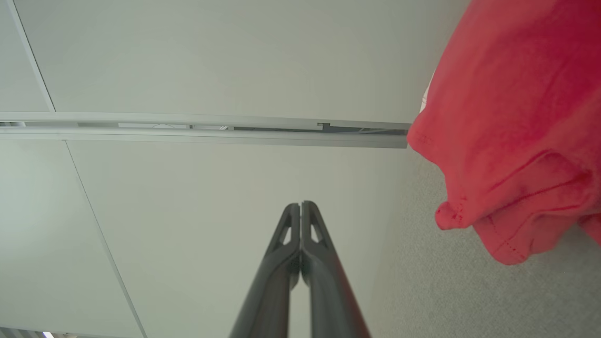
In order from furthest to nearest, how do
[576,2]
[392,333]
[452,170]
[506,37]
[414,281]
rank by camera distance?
[392,333], [414,281], [452,170], [506,37], [576,2]

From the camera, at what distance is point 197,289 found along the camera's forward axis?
990mm

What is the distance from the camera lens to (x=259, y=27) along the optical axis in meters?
0.64

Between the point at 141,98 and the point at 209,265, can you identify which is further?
the point at 209,265

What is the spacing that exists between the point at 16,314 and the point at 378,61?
1.88 meters

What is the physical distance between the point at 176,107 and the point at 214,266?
22.61 inches

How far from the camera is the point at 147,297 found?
1017 mm

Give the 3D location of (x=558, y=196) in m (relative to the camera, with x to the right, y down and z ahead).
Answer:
(0.112, 0.012, 0.109)

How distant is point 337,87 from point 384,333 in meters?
0.57

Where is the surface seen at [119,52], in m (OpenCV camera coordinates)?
(-0.460, -0.295, 0.663)

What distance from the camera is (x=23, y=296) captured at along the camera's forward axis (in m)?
1.09

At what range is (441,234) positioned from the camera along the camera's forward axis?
28.6 centimetres

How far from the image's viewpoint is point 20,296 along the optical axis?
109.0cm

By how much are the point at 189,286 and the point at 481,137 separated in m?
1.11

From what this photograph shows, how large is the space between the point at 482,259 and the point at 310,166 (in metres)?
0.58

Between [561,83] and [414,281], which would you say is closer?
[561,83]

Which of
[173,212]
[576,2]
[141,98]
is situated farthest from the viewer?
[173,212]

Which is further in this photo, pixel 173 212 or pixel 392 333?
pixel 173 212

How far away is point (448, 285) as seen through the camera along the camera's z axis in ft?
0.86

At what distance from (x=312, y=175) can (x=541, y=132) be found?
67.5 cm

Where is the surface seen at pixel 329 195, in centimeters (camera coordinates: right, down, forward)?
(8.9, 8.2, 81.2)

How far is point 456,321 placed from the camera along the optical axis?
0.802 ft

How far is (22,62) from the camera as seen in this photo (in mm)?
672
